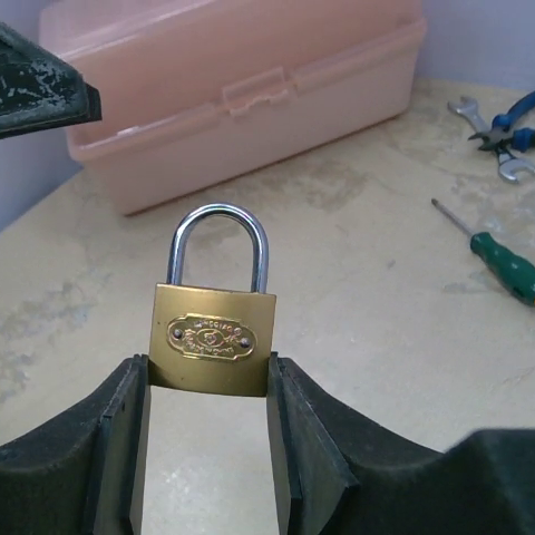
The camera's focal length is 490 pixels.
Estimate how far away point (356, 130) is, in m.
0.613
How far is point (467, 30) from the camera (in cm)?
60.1
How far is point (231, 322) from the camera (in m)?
0.144
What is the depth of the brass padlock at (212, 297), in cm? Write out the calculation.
Real size ≈ 3.6 cm
Edge pixels: (155, 292), (275, 304)
Apparent size = sqrt((275 - 155)^2 + (304 - 292)^2) = 121 px
Distance = focal length * real size / apparent size = 490 * 3.6 / 121 = 14.6 cm
